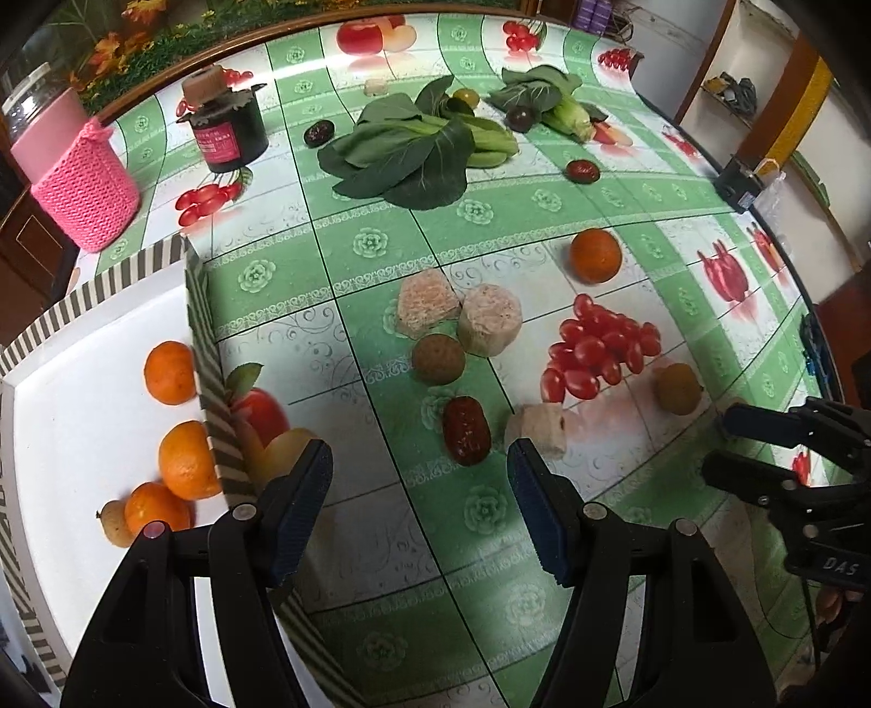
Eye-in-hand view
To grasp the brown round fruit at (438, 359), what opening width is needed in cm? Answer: about 2.3 cm
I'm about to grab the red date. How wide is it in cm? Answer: about 1.9 cm
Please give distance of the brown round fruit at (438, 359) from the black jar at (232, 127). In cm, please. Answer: about 22.7 cm
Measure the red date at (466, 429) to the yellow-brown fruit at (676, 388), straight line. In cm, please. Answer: about 11.5 cm
